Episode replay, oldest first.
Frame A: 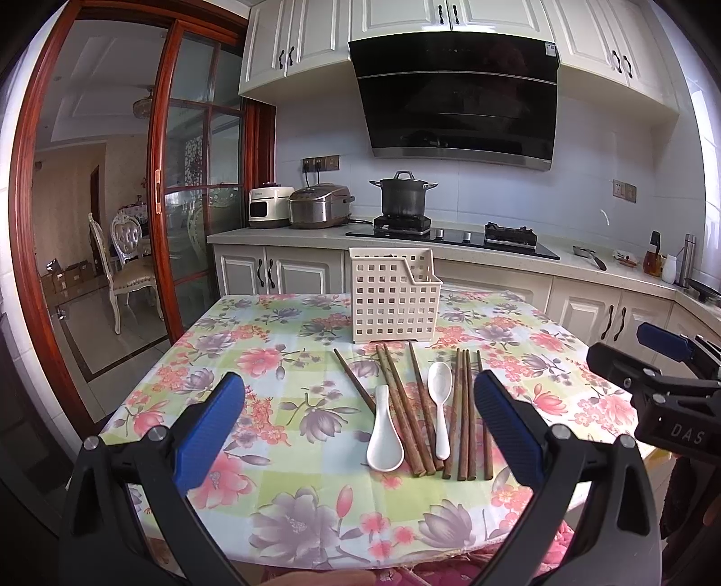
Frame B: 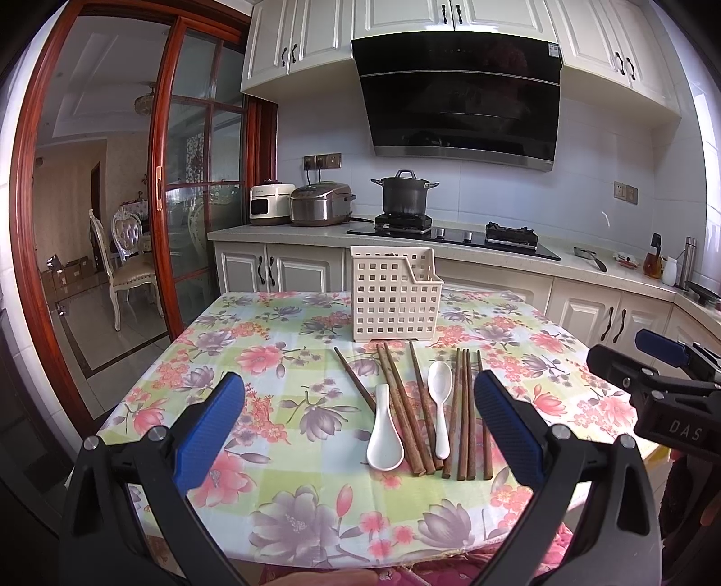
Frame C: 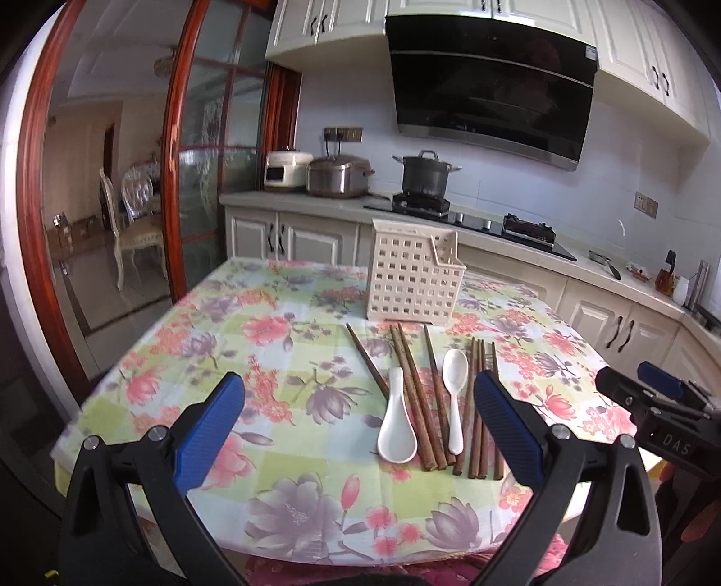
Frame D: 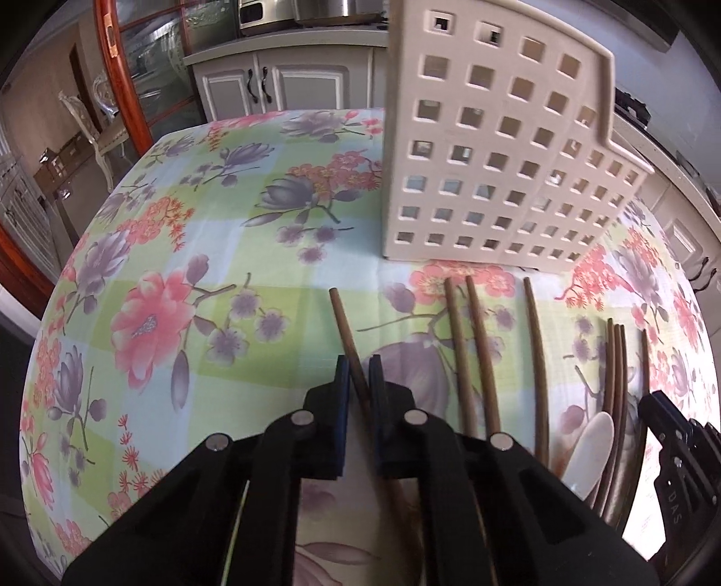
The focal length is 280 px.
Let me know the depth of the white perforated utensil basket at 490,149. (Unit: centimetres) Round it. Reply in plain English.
Approximately 9 cm.
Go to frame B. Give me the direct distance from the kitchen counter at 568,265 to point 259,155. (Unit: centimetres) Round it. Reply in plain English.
181 cm or so.
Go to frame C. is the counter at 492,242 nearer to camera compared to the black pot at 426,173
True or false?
true
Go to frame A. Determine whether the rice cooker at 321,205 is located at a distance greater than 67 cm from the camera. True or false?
true
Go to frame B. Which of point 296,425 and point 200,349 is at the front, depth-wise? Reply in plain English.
Point 296,425 is nearer.
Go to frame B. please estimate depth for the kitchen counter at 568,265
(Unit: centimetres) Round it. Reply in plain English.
70 cm, roughly.
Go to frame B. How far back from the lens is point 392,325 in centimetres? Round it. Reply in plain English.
That's 45 cm.
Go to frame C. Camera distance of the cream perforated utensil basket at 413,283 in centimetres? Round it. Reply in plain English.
Roughly 41 cm from the viewpoint.
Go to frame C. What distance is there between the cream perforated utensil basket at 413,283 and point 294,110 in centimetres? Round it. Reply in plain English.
Roughly 165 cm in a straight line.
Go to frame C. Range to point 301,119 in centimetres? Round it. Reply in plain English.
Somewhere near 150 cm.
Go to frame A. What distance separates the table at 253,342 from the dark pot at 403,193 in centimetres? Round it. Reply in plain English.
Around 86 cm, point to point.
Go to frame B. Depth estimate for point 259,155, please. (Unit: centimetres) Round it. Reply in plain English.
About 159 cm from the camera.
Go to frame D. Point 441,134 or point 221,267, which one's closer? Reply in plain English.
Point 441,134, I think.
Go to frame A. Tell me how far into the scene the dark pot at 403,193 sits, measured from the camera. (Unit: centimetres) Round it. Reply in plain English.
106 cm, roughly.
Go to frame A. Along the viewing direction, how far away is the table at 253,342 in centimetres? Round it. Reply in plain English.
46 cm or so.
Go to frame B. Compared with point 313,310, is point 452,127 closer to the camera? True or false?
false
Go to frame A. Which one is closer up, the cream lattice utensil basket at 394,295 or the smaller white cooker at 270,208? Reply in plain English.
That would be the cream lattice utensil basket.
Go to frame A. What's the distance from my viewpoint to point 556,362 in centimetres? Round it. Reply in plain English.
Around 38 cm.
